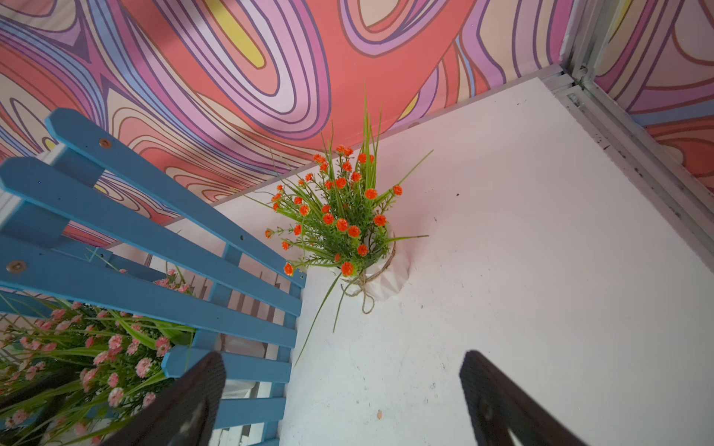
distance camera to point (136,16)	13.4 inches
distance camera to point (328,396)	11.7 inches
distance camera to point (311,222)	9.6 inches
distance camera to point (137,176)	7.5 inches
distance camera to point (624,295)	9.3 inches
distance camera to point (543,71)	16.0 inches
est. distance point (136,16) to point (543,71)	24.1 inches
viewer distance to point (569,51)	15.2 inches
